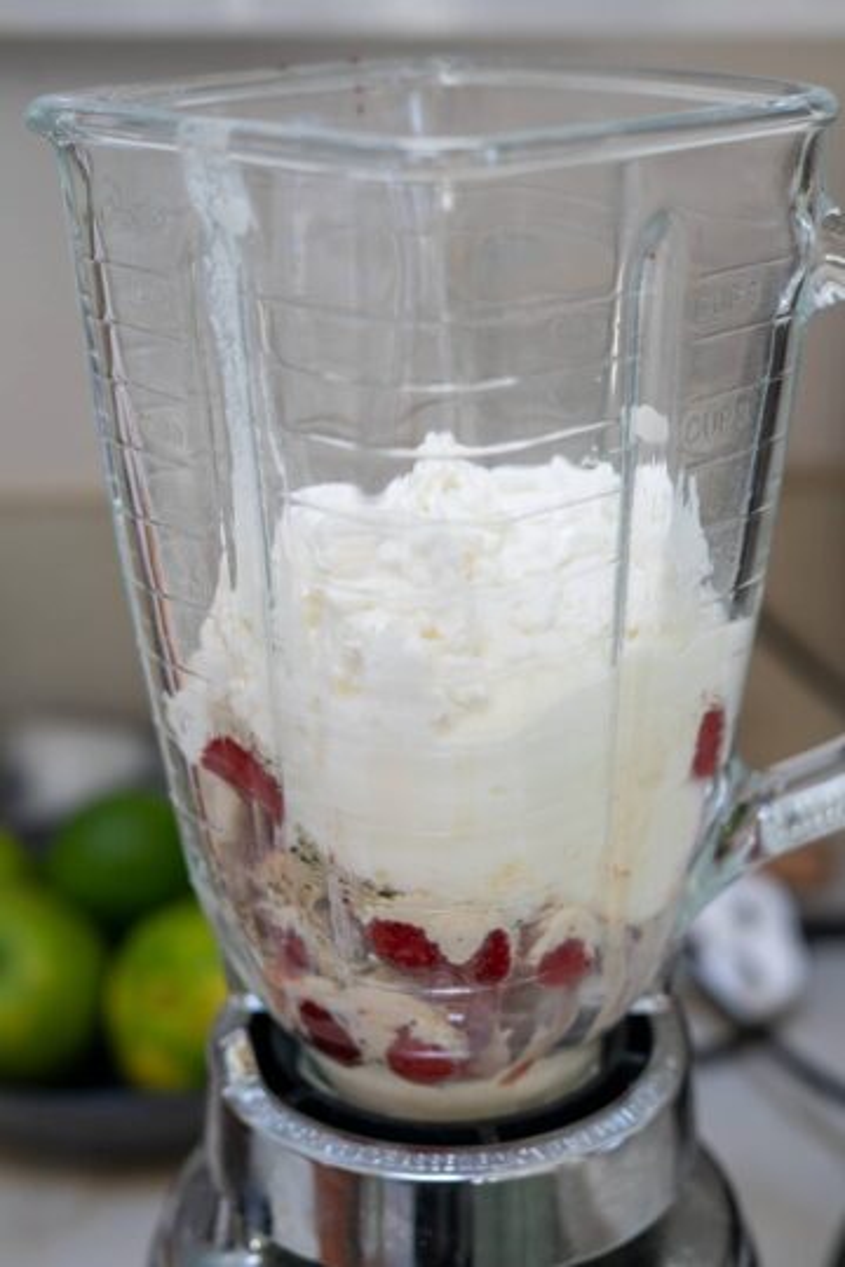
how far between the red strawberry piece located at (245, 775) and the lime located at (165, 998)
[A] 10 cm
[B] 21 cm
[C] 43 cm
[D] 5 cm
[B] 21 cm

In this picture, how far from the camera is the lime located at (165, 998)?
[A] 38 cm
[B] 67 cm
[B] 67 cm

